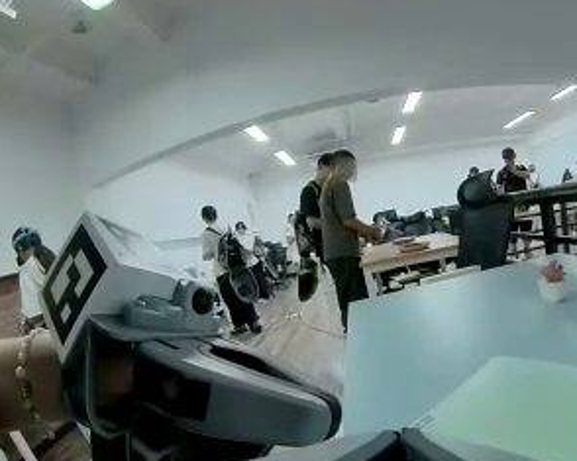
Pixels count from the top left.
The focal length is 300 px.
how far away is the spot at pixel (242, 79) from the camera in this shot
About 112.5 inches from the camera.
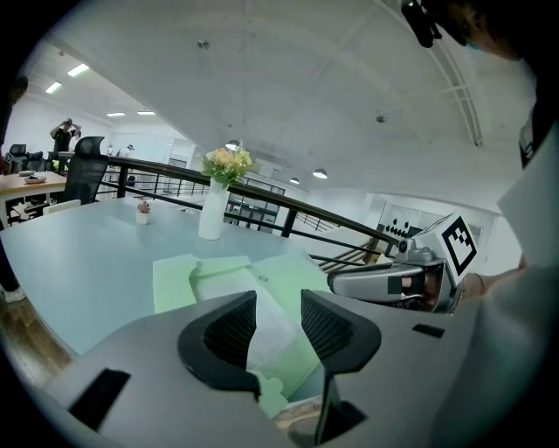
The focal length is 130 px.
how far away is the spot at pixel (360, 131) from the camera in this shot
About 93.1 inches from the camera.
